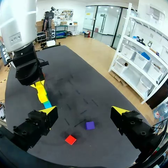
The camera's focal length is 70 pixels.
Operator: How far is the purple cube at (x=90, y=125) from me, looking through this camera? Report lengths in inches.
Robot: Approximately 10.0 inches.
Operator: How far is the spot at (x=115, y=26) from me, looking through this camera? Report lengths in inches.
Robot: Approximately 84.4 inches.
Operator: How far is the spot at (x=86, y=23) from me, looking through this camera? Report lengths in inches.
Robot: Approximately 120.2 inches.
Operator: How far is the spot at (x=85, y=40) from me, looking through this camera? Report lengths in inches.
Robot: Approximately 119.7 inches.
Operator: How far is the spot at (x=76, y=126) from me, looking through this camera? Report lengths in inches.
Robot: Approximately 10.7 inches.
